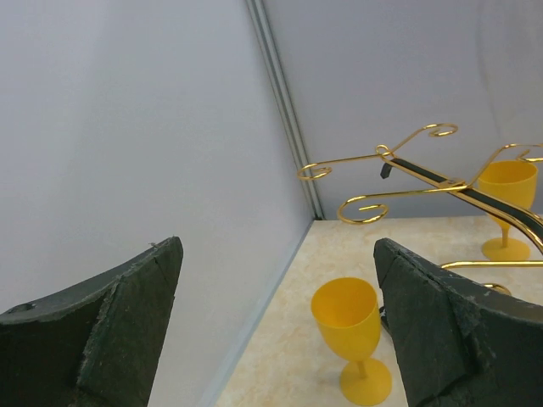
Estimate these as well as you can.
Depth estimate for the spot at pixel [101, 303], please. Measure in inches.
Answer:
3.3 inches.
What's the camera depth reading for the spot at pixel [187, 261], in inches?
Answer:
20.9 inches.
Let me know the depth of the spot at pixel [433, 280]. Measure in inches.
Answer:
3.7 inches.
